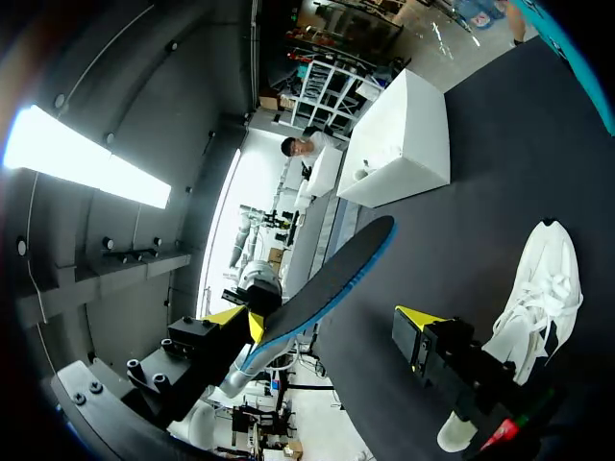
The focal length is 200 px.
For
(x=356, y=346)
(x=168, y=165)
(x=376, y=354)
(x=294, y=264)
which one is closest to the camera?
(x=376, y=354)

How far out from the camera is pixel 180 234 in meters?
4.054

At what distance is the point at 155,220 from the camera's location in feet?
9.419

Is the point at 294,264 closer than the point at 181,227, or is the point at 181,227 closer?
the point at 294,264

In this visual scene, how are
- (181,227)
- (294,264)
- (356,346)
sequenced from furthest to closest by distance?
(181,227), (294,264), (356,346)

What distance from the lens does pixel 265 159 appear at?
455.2cm

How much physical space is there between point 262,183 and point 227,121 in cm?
209.5

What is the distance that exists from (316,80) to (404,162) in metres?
3.441

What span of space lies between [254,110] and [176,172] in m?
2.601

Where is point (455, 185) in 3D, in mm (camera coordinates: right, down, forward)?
(281, -106, 346)

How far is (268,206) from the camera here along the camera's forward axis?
4.557 meters

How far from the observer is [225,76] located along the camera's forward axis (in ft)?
9.123

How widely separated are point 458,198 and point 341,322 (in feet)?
1.903

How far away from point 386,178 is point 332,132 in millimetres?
3317

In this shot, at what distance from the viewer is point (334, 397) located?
187.9 centimetres

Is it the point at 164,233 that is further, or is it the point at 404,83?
the point at 164,233

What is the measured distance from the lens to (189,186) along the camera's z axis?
3883 mm

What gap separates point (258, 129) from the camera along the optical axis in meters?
4.396

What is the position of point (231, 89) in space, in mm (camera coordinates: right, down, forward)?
(-1993, -3228, 3245)

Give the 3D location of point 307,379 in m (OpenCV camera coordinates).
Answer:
(-0.234, 2.450, 2.812)

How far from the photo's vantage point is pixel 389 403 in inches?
12.62

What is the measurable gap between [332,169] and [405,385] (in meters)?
1.352

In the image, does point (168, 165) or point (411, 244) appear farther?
point (168, 165)
